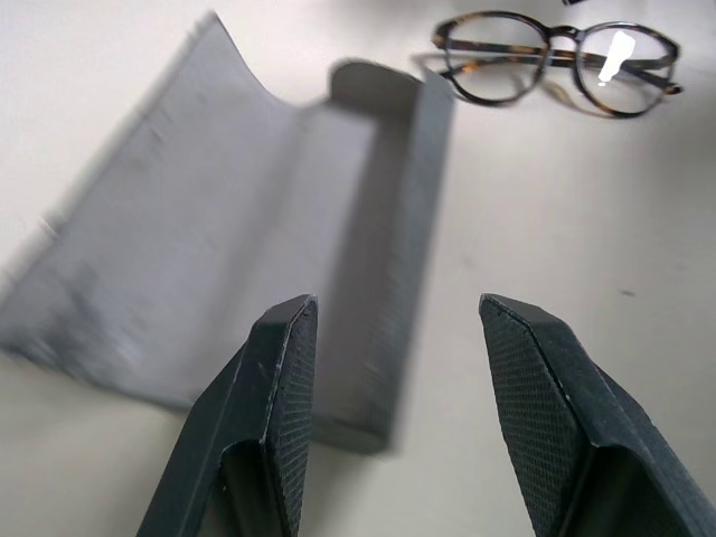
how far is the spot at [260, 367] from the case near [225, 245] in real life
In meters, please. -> 0.114 meters.
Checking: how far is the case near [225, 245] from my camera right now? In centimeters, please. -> 17.5 centimeters.
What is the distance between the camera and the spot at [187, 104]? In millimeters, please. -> 174 millimeters.
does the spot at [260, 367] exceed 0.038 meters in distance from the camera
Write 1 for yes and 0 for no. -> 1
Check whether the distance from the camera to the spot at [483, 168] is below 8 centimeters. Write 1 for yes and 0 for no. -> 0
